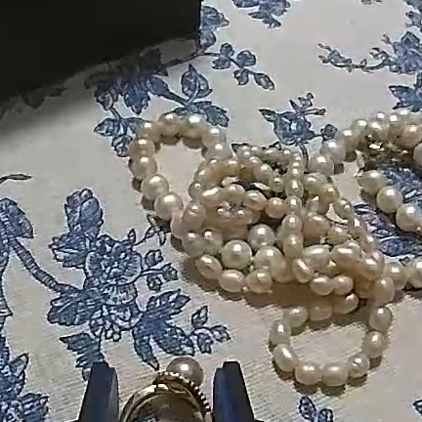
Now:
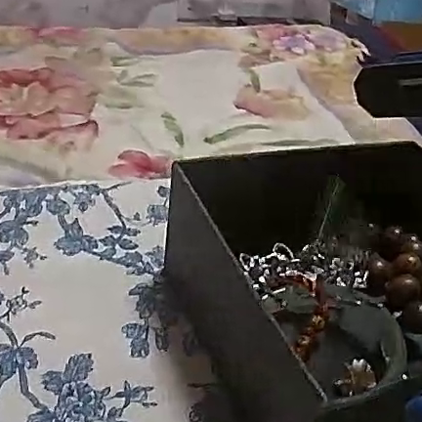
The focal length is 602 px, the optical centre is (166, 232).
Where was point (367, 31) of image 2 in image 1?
out of view
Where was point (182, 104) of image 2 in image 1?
out of view
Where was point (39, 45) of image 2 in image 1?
out of view
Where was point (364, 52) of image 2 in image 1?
out of view
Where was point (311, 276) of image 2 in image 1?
out of view
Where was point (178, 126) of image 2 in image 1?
out of view
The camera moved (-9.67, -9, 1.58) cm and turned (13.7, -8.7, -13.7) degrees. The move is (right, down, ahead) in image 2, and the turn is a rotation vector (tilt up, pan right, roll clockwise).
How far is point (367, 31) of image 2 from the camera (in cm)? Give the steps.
Same point in image 1: out of view, so can't triangulate
Depth by eye ≈ 151.7 cm
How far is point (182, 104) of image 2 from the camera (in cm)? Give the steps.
Same point in image 1: out of view, so can't triangulate
Depth by eye ≈ 106.5 cm
